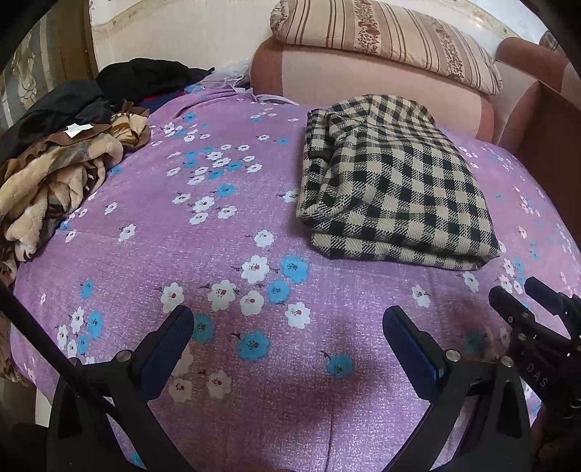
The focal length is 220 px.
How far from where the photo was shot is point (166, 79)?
495 millimetres

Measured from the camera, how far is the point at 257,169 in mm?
282

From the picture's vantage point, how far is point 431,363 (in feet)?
0.194

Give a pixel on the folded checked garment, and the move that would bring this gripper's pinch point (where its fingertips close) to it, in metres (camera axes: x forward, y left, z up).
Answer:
(392,182), offset (0.055, -0.096, 0.091)

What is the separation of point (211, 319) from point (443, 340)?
0.183 m

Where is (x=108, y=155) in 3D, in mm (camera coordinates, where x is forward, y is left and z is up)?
(275, 321, 155)

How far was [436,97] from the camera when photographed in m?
0.431

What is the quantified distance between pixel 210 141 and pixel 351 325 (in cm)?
35.7

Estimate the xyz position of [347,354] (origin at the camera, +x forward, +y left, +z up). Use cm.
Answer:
(13.6, -4.0, -7.6)

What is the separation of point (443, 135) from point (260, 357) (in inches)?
14.46

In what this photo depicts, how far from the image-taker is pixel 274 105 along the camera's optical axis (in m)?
0.490

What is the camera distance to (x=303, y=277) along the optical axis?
7.04 inches

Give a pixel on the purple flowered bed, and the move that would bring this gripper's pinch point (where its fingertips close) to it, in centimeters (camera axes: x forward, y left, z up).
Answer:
[218,236], offset (7.6, 6.8, 4.1)

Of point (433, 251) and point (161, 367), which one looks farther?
point (433, 251)

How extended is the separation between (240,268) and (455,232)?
0.632 feet

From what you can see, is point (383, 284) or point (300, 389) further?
point (383, 284)

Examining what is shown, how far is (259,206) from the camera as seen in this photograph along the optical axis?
9.28 inches

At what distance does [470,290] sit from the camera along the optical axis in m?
0.163
